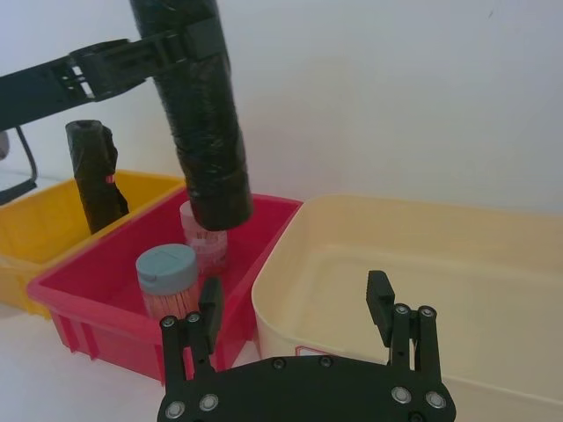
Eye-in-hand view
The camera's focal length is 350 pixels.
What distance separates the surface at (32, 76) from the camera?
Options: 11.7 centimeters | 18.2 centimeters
18.2 centimeters
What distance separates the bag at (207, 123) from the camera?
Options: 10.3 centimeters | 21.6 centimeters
21.6 centimeters
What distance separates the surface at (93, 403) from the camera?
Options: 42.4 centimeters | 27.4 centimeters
27.4 centimeters
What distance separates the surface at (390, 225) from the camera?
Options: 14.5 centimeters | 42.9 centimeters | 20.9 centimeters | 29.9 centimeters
42.9 centimeters
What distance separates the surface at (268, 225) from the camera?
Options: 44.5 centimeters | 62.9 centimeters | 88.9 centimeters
44.5 centimeters
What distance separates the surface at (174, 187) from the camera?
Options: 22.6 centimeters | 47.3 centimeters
47.3 centimeters
